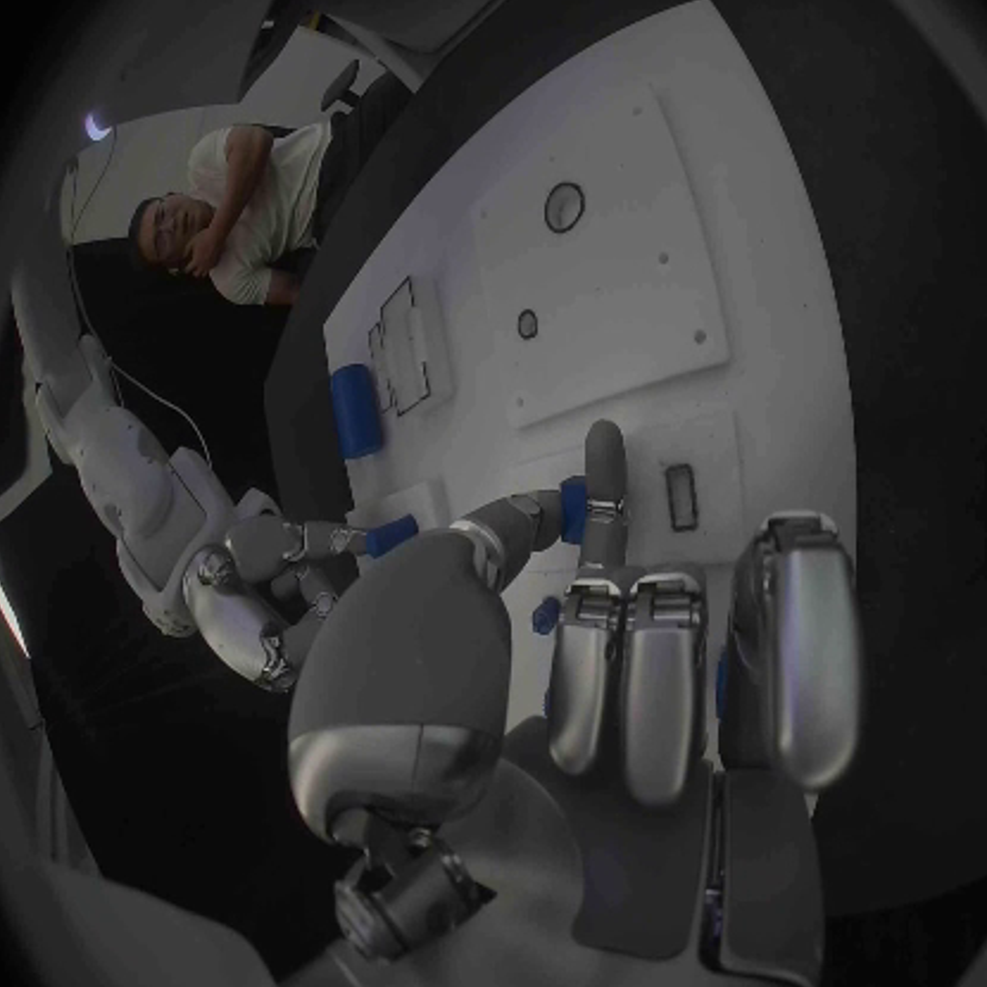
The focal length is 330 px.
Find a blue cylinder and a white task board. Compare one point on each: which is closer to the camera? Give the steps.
Blue cylinder: pixel (353, 388), depth ~ 21.2 cm
White task board: pixel (621, 300), depth ~ 12.0 cm
Compare the depths: 12.0 < 21.2
Closer to the camera: white task board
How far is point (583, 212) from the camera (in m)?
0.118
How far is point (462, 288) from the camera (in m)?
0.169
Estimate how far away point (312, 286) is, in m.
0.282
